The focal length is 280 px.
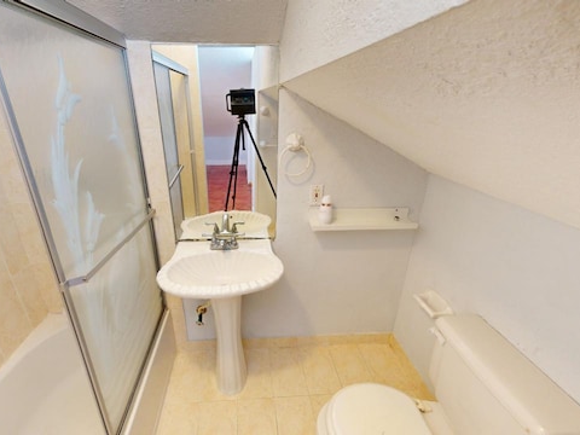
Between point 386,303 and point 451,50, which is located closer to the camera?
point 451,50

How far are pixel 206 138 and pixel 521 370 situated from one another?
4.82 feet

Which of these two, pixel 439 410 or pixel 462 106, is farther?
pixel 439 410

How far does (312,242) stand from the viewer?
1.56m

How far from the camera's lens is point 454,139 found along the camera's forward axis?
2.21 feet

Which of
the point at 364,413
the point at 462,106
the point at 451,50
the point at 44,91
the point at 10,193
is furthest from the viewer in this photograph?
the point at 10,193

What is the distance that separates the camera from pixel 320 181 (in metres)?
1.45

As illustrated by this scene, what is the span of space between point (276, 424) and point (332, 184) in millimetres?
1201

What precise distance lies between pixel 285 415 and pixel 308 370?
296 mm

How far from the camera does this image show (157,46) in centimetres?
117

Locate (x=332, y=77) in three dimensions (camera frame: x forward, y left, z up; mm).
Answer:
(721, -102, 348)

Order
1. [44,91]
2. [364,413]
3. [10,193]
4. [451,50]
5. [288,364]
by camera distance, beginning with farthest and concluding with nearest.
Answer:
[288,364], [10,193], [364,413], [44,91], [451,50]

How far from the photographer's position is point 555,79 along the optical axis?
1.02 ft

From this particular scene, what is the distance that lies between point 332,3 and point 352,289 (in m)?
1.44

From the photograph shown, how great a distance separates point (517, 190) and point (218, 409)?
5.00 feet

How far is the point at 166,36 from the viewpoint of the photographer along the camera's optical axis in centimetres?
112

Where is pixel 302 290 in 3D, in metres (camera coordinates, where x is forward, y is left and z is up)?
(1.66, -0.06, -0.43)

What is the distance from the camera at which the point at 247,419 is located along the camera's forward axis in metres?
1.36

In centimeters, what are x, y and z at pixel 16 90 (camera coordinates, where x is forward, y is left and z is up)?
(58, 63, 29)

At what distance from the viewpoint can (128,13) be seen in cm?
98

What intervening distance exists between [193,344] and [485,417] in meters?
1.42

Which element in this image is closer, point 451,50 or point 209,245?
point 451,50

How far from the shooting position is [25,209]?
1.29 metres
